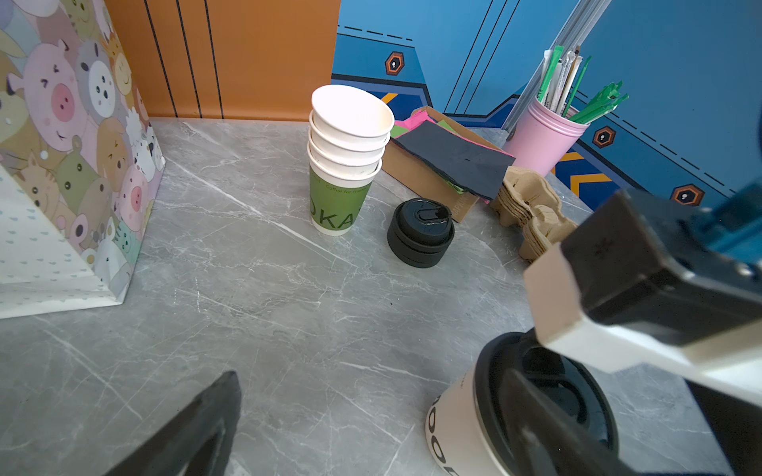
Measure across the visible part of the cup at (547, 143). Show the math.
Real size ~ 10.4 cm
Opposite edges: (516, 125), (565, 153)
Apparent size = sqrt((565 - 516)**2 + (153 - 125)**2) = 56 px
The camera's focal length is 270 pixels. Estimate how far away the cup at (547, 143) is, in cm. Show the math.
Distance from the camera = focal length * real size / apparent size = 270 * 10.4 / 56 = 50.1 cm
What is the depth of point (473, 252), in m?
0.43
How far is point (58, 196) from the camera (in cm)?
18.0
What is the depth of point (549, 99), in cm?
51.2
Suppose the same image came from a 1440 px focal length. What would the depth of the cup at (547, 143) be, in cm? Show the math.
Distance from the camera = focal length * real size / apparent size = 1440 * 10.4 / 56 = 267.4 cm
